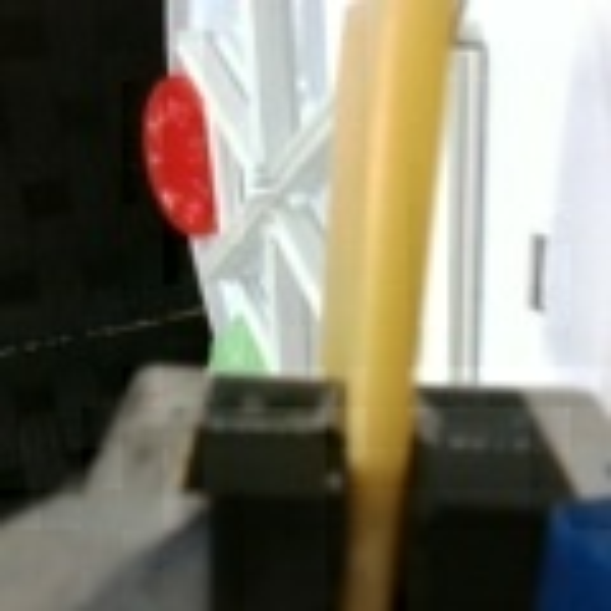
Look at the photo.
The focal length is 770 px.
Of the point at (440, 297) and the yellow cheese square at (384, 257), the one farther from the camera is the point at (440, 297).
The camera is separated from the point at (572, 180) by 0.134 m.
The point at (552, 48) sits 0.134 m from the camera.
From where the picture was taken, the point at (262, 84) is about 0.217 m away.
